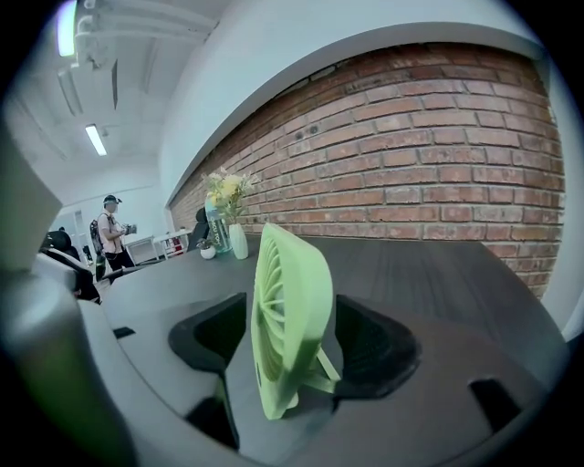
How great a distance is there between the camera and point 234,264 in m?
0.444

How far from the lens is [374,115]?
34.1 centimetres

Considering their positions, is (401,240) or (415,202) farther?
(401,240)

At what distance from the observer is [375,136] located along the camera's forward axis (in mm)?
366

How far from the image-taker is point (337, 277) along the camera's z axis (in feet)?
0.951

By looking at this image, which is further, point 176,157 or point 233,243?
point 176,157

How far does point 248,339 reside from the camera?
166 mm

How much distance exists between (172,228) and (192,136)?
11.617 ft

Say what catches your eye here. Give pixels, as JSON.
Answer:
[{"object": "fan", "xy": [286, 319]}]

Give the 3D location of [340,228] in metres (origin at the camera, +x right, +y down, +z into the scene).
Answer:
(0.200, -0.007, 0.534)

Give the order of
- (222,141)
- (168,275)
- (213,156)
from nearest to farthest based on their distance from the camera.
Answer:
(168,275), (222,141), (213,156)

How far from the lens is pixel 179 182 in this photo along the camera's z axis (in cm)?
149.1

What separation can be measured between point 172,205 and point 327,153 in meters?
3.643

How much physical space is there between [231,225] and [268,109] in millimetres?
617

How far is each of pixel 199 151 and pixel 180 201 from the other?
174.0 cm

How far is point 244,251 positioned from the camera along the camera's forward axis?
18.76 inches

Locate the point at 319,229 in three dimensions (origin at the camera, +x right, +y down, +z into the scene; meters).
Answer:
(0.126, -0.003, 0.590)

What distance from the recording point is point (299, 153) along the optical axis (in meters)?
0.552
